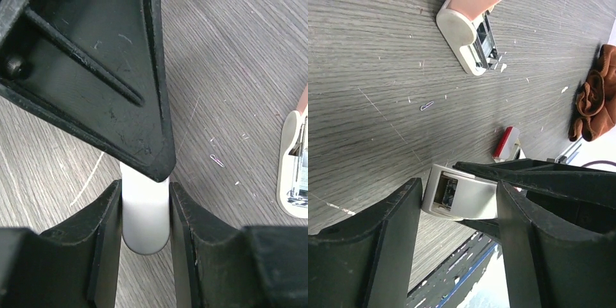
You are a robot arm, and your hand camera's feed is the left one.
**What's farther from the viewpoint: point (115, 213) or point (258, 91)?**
point (258, 91)

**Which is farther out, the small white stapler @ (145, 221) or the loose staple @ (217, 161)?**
loose staple

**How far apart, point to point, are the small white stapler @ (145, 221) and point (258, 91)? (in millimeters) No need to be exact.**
132

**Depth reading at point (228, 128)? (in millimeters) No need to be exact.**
181

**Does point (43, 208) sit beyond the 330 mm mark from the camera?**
No.

